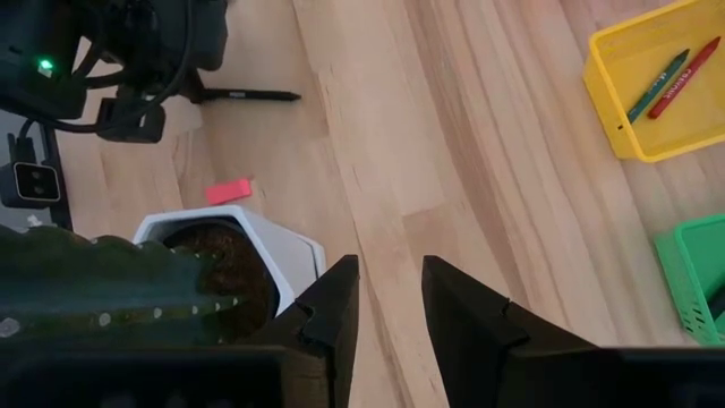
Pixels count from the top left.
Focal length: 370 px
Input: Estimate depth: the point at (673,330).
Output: 319 mm.
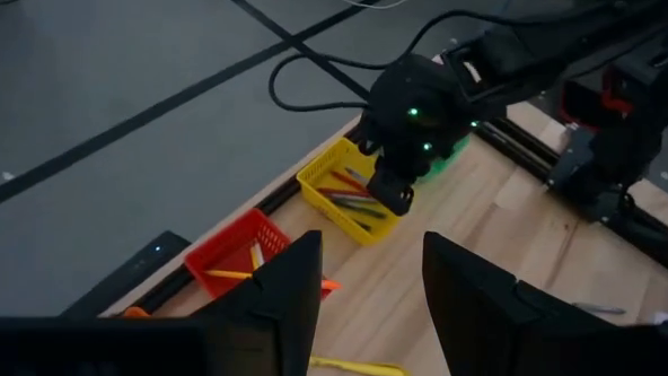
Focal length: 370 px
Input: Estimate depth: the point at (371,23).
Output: 2375 mm.
